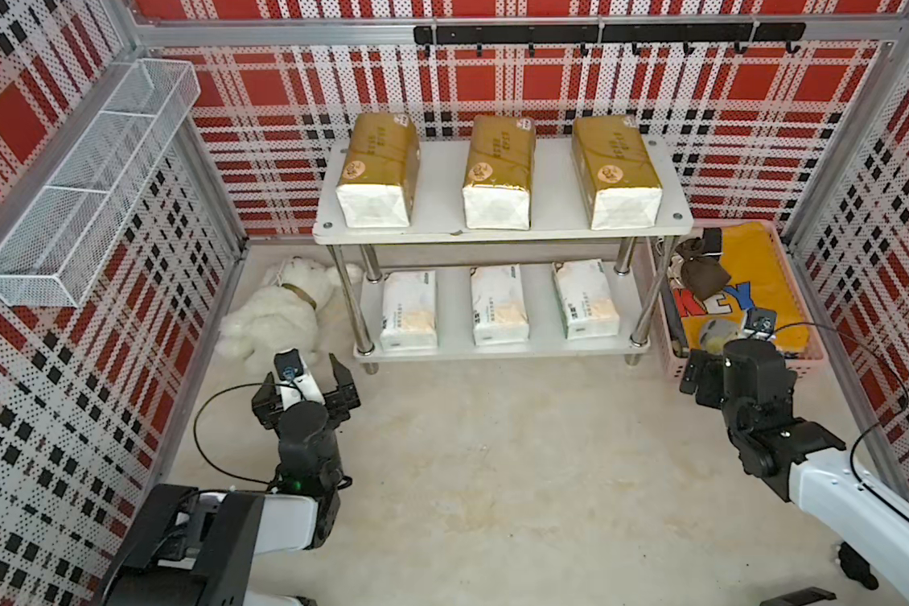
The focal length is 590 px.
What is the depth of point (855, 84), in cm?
100.9
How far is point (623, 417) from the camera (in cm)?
98.0
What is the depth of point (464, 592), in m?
0.81
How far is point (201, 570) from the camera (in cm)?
44.9
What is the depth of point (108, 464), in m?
0.86
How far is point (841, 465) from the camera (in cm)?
57.1
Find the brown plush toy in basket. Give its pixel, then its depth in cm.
(703, 275), 104.4 cm
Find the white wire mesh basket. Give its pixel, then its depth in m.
(69, 224), 0.729 m
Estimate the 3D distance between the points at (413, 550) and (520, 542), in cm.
15.5
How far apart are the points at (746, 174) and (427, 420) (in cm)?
78.6
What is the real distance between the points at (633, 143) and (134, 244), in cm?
78.2
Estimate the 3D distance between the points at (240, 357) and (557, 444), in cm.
56.1
